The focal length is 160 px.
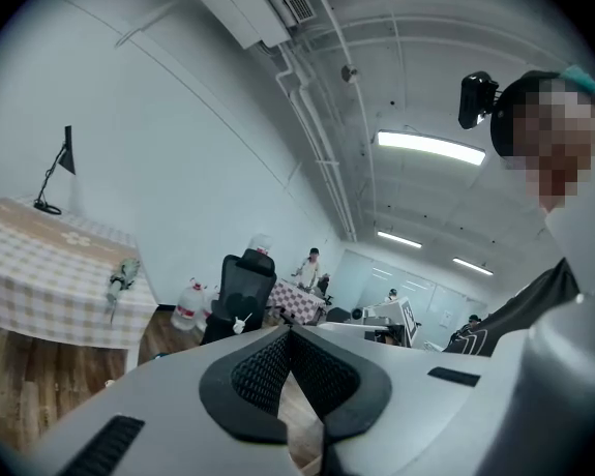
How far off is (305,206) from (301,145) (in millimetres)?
1100

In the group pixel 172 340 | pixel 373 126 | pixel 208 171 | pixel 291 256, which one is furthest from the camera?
pixel 291 256

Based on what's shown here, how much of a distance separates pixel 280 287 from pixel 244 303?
3.721 feet

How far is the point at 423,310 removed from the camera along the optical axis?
3.453 meters

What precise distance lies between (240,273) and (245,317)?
35.3 cm

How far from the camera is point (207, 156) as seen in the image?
131.7cm

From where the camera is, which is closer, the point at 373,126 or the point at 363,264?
the point at 373,126

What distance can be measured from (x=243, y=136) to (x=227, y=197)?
28.97 inches

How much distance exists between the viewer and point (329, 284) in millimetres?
4865

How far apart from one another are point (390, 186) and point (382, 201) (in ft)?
2.189

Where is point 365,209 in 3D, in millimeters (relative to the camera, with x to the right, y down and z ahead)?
(1951, -824, 4268)

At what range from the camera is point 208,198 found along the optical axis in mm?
1463

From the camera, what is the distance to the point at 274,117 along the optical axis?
5.946ft

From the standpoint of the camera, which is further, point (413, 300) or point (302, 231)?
point (413, 300)

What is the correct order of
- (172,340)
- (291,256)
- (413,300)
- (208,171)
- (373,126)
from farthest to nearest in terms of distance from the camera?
(413,300), (291,256), (373,126), (208,171), (172,340)

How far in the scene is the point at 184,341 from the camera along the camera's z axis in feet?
3.464

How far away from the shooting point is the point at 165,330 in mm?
1033

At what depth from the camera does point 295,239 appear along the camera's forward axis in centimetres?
298.3

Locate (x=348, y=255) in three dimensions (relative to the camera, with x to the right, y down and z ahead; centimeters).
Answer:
(167.2, 55.4, 500.1)

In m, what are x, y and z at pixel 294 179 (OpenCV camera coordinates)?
(-0.046, -0.966, 2.495)

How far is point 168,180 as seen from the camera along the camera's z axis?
1087 mm

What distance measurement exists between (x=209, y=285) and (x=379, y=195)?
4.190m

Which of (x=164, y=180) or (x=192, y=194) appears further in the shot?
(x=192, y=194)
